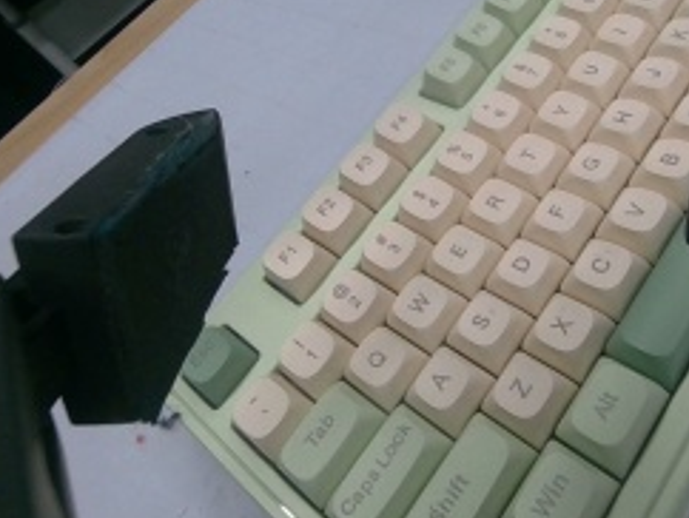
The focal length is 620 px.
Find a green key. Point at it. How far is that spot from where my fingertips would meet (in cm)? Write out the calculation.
Where the fingertips would meet: pixel (457, 161), depth ≈ 10.8 cm
Green key: pixel (317, 453), depth ≈ 15.6 cm
Forward = object depth − fingertip depth = 15.6 − 10.8 = 4.8 cm
Right of the fingertips ≈ -3.3 cm
Down from the fingertips ≈ 7.2 cm
Straight-line distance = √(forward² + right² + down²) = √(4.8² + (-3.3)² + 7.2²) = 9.3 cm
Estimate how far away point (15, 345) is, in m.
0.060
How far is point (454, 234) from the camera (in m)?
0.181
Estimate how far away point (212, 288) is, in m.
0.096
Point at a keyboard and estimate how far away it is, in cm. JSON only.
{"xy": [476, 357], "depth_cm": 16.0}
